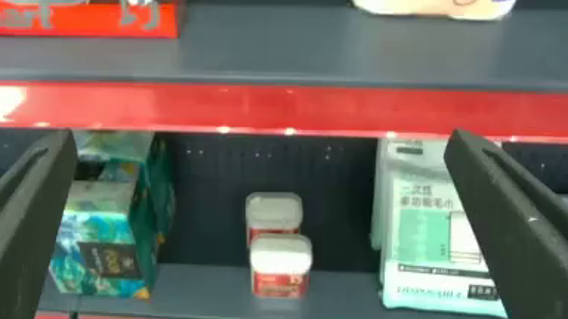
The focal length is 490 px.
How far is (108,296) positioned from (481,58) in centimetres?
61.1

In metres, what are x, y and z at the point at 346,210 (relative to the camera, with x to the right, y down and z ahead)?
(0.104, 0.089, 0.863)

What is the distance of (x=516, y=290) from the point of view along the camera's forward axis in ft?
0.343

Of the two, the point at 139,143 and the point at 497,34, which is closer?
the point at 497,34

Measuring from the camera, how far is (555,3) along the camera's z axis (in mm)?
540

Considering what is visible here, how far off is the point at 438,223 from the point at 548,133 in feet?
1.086

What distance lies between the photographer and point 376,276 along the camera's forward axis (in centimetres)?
77.6

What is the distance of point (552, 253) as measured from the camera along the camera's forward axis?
0.094 m

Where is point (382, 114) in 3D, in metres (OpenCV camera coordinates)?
(0.079, -0.036, 0.415)

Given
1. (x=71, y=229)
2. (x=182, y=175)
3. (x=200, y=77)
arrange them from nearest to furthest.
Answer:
(x=200, y=77) < (x=71, y=229) < (x=182, y=175)

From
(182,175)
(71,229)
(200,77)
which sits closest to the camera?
(200,77)

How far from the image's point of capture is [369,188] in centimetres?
89.2

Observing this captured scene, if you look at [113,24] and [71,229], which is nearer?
[113,24]

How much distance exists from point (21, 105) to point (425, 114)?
351 mm

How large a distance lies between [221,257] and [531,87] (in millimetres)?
530

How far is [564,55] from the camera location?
1.470 ft

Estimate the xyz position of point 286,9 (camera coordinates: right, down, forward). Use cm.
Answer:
(0.0, -15.5, 51.5)

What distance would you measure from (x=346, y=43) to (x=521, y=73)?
14.4cm

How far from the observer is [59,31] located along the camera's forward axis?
1.509 ft

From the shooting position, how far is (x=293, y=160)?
0.855 m

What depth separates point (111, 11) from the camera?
444 mm

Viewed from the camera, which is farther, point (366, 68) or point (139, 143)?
point (139, 143)

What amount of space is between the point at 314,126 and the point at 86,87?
20.0cm
